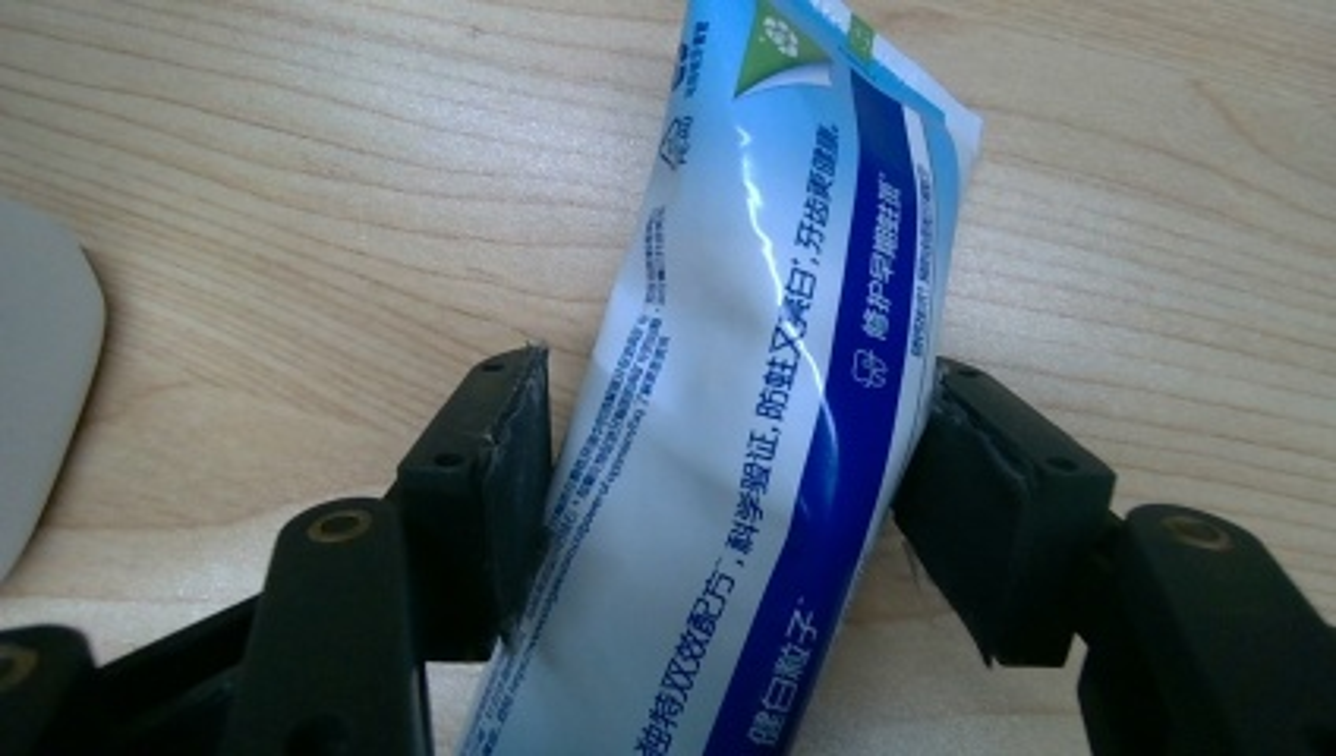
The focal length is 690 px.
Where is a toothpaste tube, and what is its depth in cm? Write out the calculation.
Pixel: (754, 404)
Endpoints: (594, 360), (907, 456)
Apparent span = √((907 - 594)² + (456 - 360)²) = 327 px
Real span ≈ 3.7 cm
Depth = focal length × real span / apparent span = 690 × 3.7 / 327 = 7.8 cm
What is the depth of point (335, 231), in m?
0.117
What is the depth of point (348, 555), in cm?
6.1
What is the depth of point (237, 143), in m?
0.118
